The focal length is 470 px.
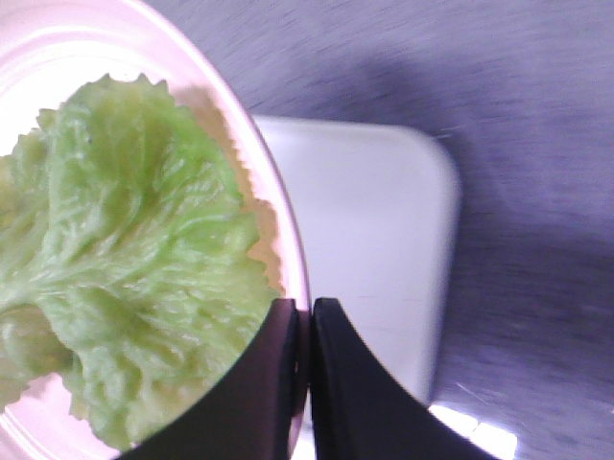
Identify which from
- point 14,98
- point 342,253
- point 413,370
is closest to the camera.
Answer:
point 14,98

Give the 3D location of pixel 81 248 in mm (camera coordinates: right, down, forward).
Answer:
(-69, 10, 147)

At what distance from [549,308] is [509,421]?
0.178 ft

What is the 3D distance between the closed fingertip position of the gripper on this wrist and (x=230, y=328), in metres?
0.03

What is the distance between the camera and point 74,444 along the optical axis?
18.0cm

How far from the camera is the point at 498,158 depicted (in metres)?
0.25

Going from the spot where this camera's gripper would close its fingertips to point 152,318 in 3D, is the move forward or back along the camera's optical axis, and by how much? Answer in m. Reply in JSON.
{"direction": "forward", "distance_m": 0.027}

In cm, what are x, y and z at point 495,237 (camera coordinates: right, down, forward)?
(9.3, 1.1, 23.7)

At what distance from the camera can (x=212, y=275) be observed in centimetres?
14.3

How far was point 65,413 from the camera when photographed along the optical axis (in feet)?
0.58

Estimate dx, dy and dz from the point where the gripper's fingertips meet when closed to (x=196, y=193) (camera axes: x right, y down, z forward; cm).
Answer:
(-3.3, -3.7, 2.2)

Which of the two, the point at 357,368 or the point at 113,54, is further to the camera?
the point at 113,54

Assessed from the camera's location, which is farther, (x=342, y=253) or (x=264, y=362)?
(x=342, y=253)

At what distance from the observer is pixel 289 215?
0.431ft

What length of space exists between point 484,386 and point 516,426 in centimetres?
2.1

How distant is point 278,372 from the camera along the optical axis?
0.08 metres

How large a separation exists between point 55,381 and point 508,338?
0.636ft

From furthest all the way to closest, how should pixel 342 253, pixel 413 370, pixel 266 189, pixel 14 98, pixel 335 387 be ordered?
pixel 342 253 → pixel 413 370 → pixel 14 98 → pixel 266 189 → pixel 335 387

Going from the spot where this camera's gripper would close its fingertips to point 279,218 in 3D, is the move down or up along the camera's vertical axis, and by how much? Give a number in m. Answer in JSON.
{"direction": "up", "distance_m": 0.029}

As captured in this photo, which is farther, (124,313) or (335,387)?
(124,313)

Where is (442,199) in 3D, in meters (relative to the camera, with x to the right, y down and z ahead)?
(0.070, -0.008, 0.245)

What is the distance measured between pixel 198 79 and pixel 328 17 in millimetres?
209

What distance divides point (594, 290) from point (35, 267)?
8.84 inches

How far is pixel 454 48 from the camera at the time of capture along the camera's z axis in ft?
0.89

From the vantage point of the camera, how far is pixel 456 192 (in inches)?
9.92

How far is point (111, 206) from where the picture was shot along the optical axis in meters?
0.14

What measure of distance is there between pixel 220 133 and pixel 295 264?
4.4 centimetres
